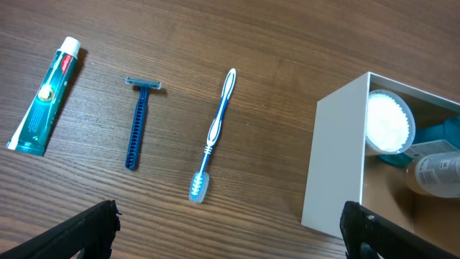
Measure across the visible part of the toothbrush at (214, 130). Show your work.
Actual size: about 18.6 cm
Edge pixels: (194, 201), (232, 68)
Size in pixels = sqrt((232 - 194)^2 + (201 - 68)^2) = 138 px
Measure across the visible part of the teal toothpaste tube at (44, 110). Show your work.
Actual size: about 13.8 cm
Edge pixels: (23, 151), (79, 47)
Size in pixels = sqrt((79 - 23)^2 + (151 - 47)^2) = 118 px
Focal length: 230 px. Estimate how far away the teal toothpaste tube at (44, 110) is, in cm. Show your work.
Distance from the camera = focal length * actual size / size in pixels = 230 * 13.8 / 118 = 26.9 cm
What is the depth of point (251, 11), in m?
0.373
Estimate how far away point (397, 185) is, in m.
0.356
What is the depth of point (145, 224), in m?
0.272
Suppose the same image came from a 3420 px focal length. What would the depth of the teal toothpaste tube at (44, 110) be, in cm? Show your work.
Distance from the camera = focal length * actual size / size in pixels = 3420 * 13.8 / 118 = 400.0 cm
